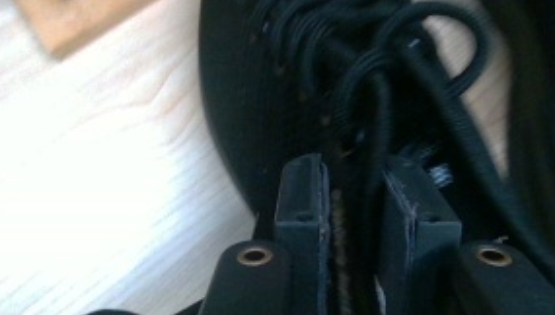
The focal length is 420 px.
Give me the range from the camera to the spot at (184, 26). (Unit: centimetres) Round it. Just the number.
23
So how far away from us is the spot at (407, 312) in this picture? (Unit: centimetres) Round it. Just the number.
8
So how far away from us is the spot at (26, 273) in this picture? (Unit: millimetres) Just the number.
196
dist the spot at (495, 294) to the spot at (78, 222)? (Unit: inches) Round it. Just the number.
7
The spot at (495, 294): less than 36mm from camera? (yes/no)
No.
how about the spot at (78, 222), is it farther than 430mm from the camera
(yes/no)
No.
